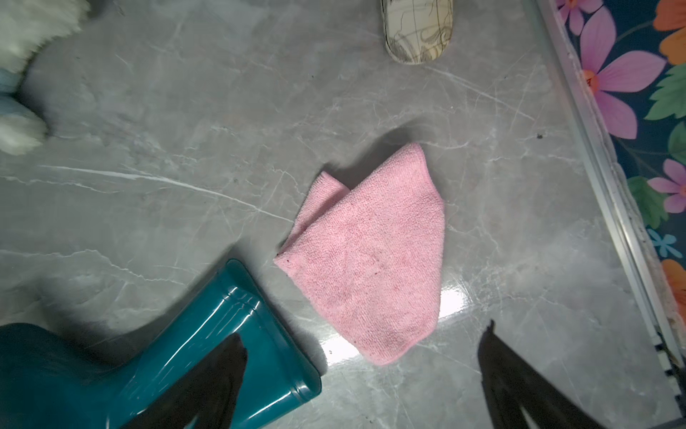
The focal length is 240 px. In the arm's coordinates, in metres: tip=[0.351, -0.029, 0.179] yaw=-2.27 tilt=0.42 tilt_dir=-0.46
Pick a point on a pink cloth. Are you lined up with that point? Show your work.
Pink cloth: pixel (360, 255)
Spot straight below the gripper: (368, 258)
Gap right in the image ≈ -0.008 m
Gap up in the image ≈ 0.002 m
Image right, in the arm's axes = (cos(yaw), sin(yaw)) = (cos(-2.27), sin(-2.27)) = (-0.644, -0.765)
Image up, in the arm's axes = (-sin(yaw), cos(yaw)) = (0.765, -0.644)
Move = gap right × image right + gap up × image up = -0.008 × (-0.644, -0.765) + 0.002 × (0.765, -0.644) = (0.007, 0.005) m
New position = tip + move = (0.351, -0.029) + (0.007, 0.005) = (0.358, -0.024) m
Distance to move = √(0.007² + 0.005²) = 0.009 m
Lined up (within 0.02 m)? 0.009 < 0.02, so yes
